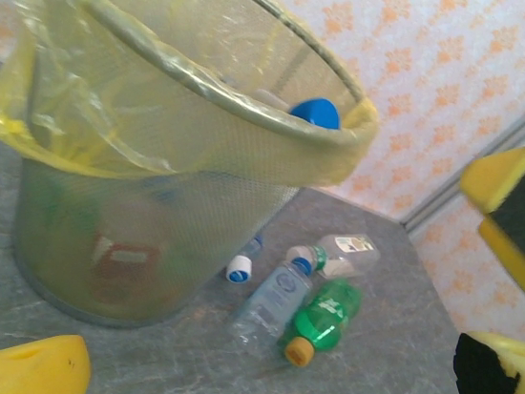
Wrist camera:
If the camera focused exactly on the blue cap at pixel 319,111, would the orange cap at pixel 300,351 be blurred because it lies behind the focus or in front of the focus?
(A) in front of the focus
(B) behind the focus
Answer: B
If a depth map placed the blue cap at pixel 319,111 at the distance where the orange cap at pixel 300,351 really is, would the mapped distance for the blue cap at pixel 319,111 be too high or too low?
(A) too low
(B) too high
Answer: B
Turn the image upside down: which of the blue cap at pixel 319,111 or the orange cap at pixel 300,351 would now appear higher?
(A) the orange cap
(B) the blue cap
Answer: A
